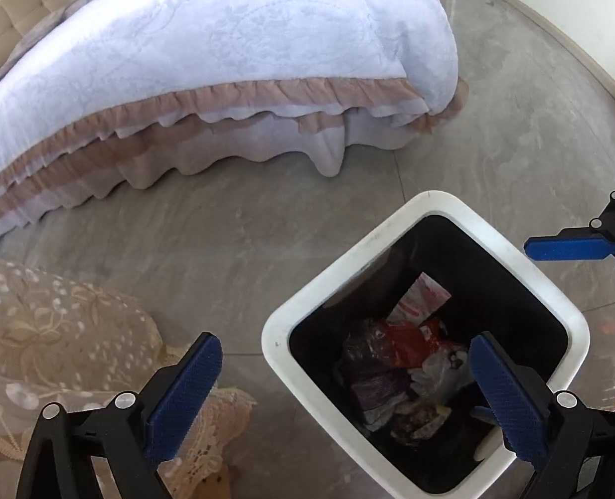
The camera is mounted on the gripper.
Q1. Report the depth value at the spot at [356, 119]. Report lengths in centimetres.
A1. Close to 54 cm.

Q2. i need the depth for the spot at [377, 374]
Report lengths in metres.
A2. The camera is 0.36 m from the spot at [377, 374].

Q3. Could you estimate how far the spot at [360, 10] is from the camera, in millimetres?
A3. Estimated at 312 mm.

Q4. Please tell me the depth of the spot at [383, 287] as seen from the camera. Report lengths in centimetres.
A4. 32 cm, roughly.

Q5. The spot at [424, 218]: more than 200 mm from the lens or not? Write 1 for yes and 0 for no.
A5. 1

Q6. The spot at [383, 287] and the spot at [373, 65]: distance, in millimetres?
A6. Straight line: 305 mm.

